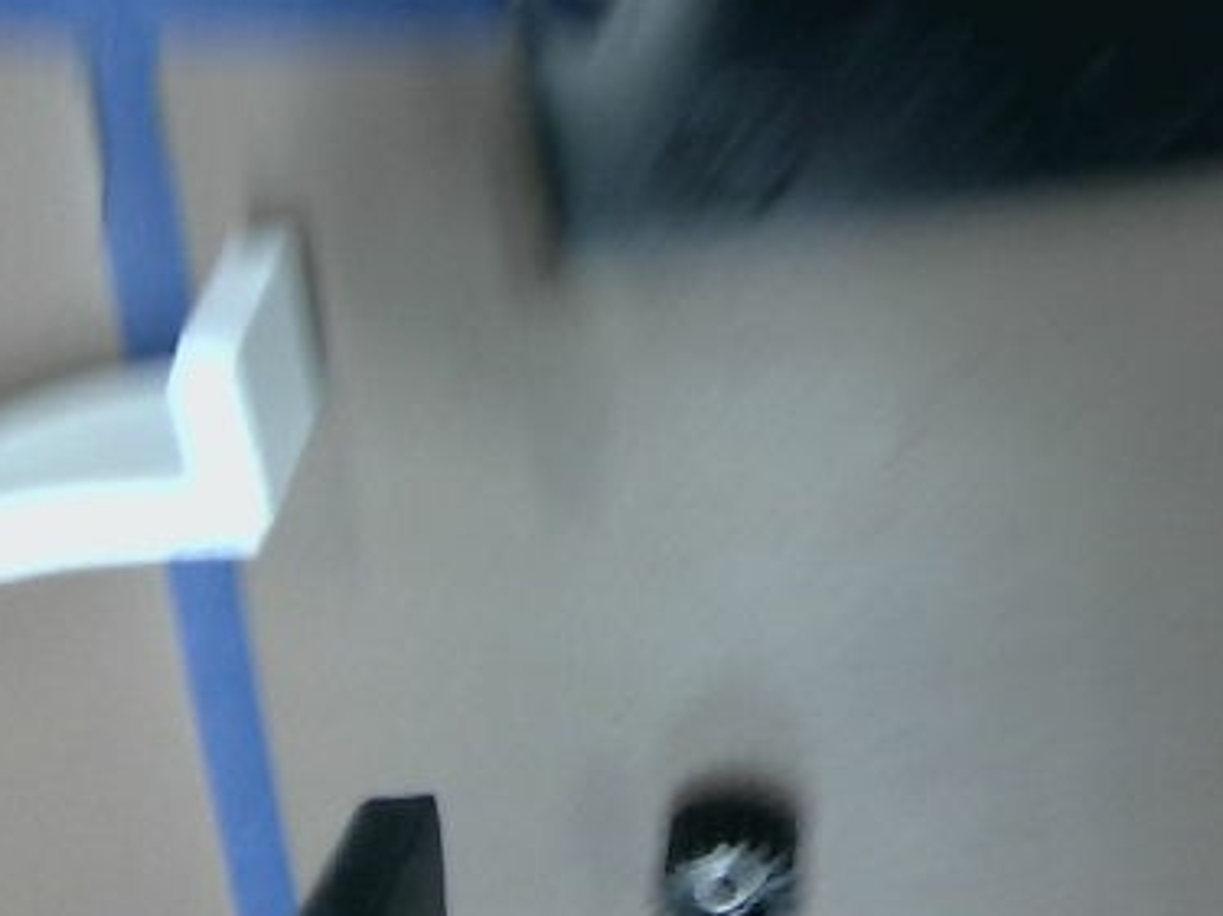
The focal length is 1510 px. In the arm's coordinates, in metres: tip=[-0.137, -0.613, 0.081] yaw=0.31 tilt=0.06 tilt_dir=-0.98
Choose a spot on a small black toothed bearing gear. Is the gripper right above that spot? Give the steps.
Small black toothed bearing gear: pixel (728, 875)
Where the gripper would land: (848, 535)
Error right in the picture ≈ -0.021 m
Error up in the picture ≈ -0.065 m
Picture right, in the arm's axes = (cos(yaw), sin(yaw)) = (cos(0.31), sin(0.31)) = (0.952, 0.305)
Picture up, in the arm's axes = (-sin(yaw), cos(yaw)) = (-0.305, 0.952)
Move = error right · picture right + error up · picture up = -0.021 · (0.952, 0.305) + (-0.065) · (-0.305, 0.952) = (0.000, -0.068) m
New position = tip + move = (-0.137, -0.613) + (0.000, -0.068) = (-0.137, -0.681) m
Distance to move = √(0.000² + (-0.068)²) = 0.068 m
Lined up (within 0.02 m)? 0.068 ≥ 0.02, so no
